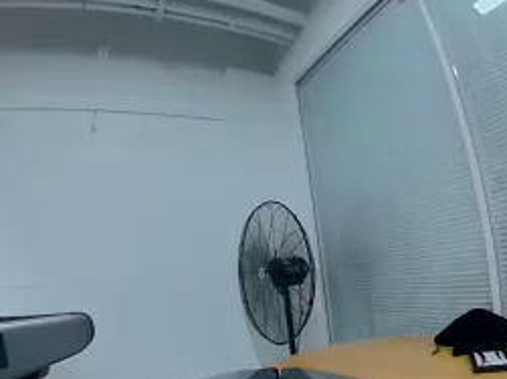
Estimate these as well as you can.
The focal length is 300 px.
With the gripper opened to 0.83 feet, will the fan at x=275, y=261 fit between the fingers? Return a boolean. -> false
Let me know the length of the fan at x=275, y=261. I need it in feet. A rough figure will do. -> 3 feet
